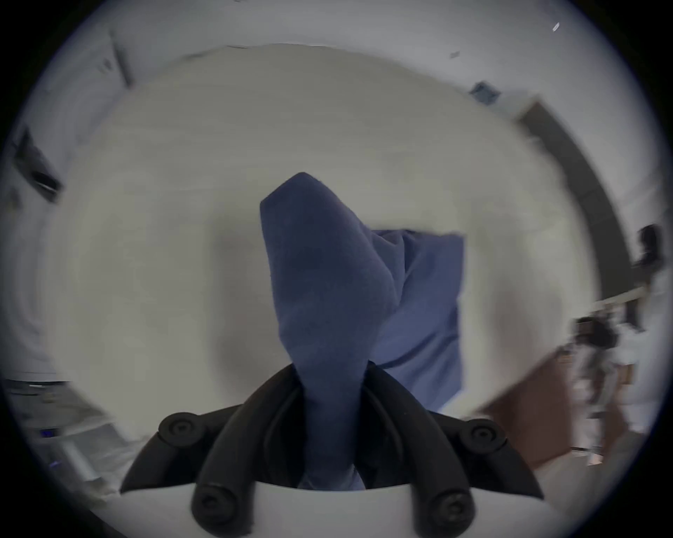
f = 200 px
What distance is pixel x=179, y=289 from the camera at? Round it. 7 in.
What depth would a depth sensor at the camera report for pixel x=169, y=250? Round it. 7 in.
Find the distance between pixel x=191, y=220 and the camera. Round it. 8 in.
Give me the difference in range between pixel x=366, y=219 and pixel x=255, y=331, the first being farther. Round it. 2 in.
how far away is pixel x=198, y=150 from the camera in this shot
Round it. 8 in.
How much distance separates the camera from pixel x=420, y=242? Round it. 9 in.
What distance is there between pixel x=255, y=331 and pixel x=198, y=150? Round it. 11 in.
